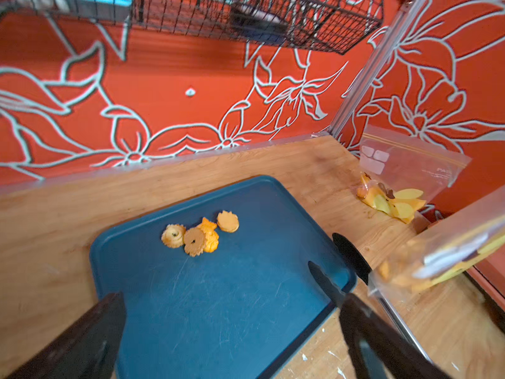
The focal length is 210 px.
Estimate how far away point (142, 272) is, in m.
0.304
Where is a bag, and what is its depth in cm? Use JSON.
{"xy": [409, 169], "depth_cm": 43.9}
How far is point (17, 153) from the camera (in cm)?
33.7
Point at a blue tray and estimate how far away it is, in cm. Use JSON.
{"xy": [224, 312], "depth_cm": 29.5}
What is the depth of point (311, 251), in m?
0.401
